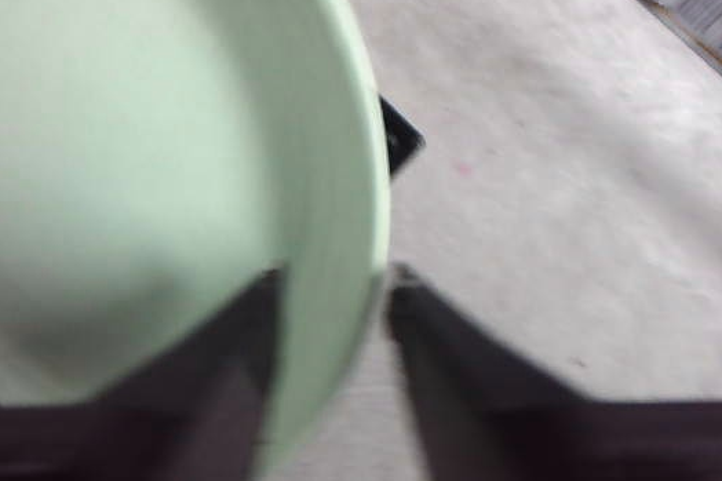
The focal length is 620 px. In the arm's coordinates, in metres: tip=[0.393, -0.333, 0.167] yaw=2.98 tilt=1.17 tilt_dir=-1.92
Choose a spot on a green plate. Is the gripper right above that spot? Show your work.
Green plate: at (137, 112)
Going straight down, the gripper lands at: (326, 299)
Offset right in the image: about -0.051 m
Offset up in the image: about 0.076 m
Image right, in the arm's axes = (cos(yaw), sin(yaw)) = (cos(2.98), sin(2.98)) = (-0.987, 0.161)
Image up, in the arm's axes = (-sin(yaw), cos(yaw)) = (-0.161, -0.987)
Move = offset right * image right + offset up * image up = -0.051 * (-0.987, 0.161) + 0.076 * (-0.161, -0.987) = (0.038, -0.083) m
Target = tip + move = (0.393, -0.333) + (0.038, -0.083) = (0.431, -0.416) m
Distance to move = sqrt(0.038^2 + (-0.083)^2) = 0.091 m
Lined up (within 0.02 m)? 0.091 >= 0.02, so no
